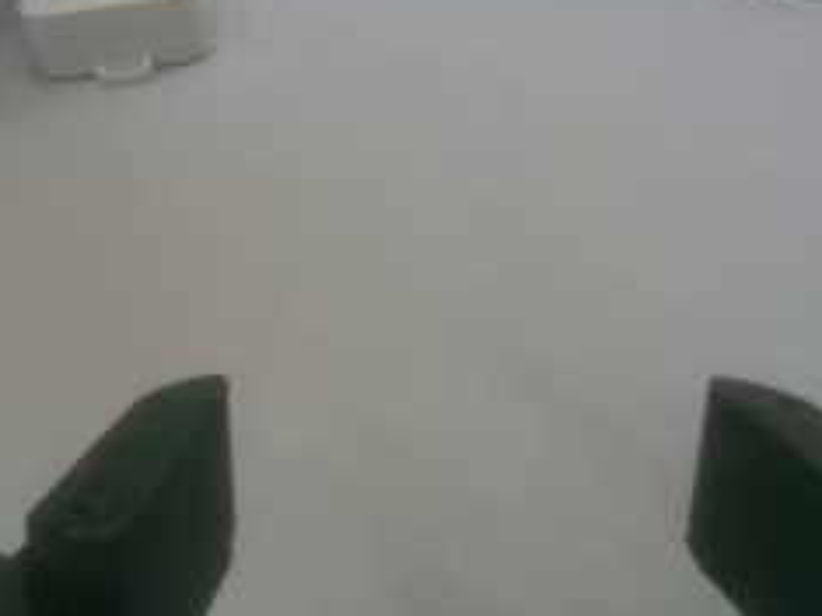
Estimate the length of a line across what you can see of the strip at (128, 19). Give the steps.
True size ~ 7.0 cm
Opposite edges: (22, 19), (208, 19)
Size in the image = 208 - 22 = 186 px
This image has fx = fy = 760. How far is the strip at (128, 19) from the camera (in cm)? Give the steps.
Depth = focal length * true size / size in the image = 760 * 7.0 / 186 = 28.6 cm
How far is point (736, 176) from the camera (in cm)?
25.4
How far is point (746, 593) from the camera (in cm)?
9.2
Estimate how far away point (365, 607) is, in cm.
17.0
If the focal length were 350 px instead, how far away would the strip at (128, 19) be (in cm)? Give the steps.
Depth = focal length * true size / size in the image = 350 * 7.0 / 186 = 13.2 cm
